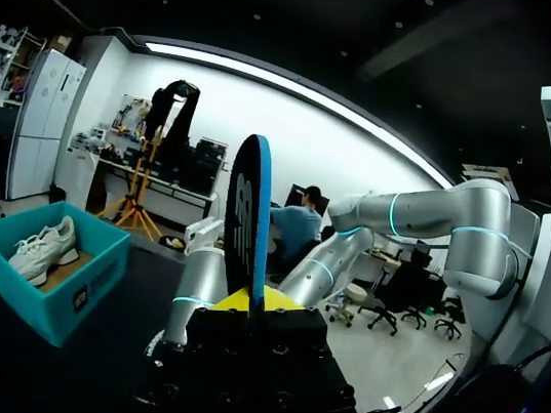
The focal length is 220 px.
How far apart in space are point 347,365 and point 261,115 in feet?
10.395

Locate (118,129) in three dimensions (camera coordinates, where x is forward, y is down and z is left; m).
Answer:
(2.448, -1.151, 2.307)

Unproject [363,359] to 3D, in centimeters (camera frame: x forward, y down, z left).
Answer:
(156.6, 145.0, -87.4)

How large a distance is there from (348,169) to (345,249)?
2.986 meters

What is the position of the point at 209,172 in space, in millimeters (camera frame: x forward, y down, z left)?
(2485, -405, 781)

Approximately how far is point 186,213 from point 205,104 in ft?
5.312

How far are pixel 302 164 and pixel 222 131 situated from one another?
1.236 meters

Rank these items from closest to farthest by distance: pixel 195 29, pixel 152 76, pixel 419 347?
pixel 419 347, pixel 195 29, pixel 152 76

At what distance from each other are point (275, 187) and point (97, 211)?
2.589 m

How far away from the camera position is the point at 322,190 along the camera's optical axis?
322.2 centimetres

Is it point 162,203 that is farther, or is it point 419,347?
point 162,203

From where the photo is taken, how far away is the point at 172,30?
2.068 meters

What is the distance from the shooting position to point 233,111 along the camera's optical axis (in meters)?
2.817

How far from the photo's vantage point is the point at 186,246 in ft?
6.933

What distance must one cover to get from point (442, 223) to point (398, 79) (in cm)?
318.2

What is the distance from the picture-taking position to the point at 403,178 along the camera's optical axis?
3509mm

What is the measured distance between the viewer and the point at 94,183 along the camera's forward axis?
234.6 cm

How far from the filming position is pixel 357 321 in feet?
7.649

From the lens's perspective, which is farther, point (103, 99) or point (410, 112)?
point (410, 112)

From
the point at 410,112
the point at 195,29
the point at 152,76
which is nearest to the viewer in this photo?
the point at 195,29

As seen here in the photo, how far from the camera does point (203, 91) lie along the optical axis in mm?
2694

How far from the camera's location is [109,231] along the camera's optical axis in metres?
0.494

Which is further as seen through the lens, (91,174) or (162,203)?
(162,203)
